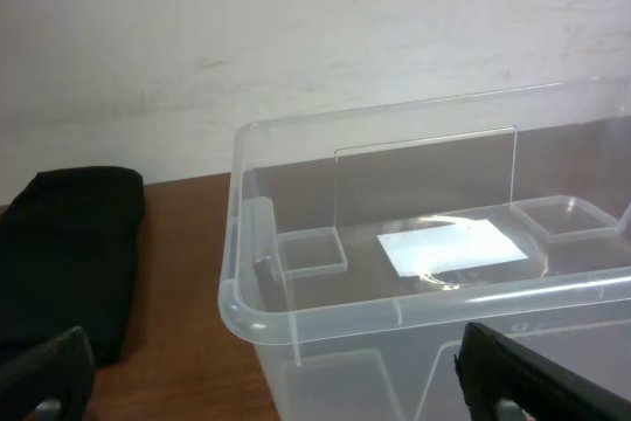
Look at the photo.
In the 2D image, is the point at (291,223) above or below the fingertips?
above
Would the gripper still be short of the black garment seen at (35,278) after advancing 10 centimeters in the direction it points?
yes
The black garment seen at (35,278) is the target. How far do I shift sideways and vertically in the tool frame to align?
left: 22.7 centimeters, down: 13.9 centimeters
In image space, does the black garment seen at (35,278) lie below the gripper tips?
no
